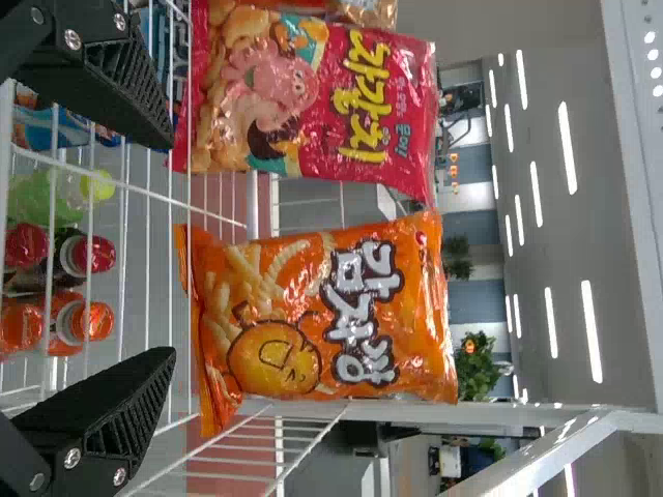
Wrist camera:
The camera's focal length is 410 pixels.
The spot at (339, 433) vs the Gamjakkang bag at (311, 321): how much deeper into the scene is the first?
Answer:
about 3.078 m
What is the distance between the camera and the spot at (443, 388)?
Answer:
about 0.348 m
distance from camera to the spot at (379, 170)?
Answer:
about 0.356 m
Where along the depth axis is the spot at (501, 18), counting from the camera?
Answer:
about 2.102 m
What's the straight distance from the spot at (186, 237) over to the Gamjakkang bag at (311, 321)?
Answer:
about 0.122 m
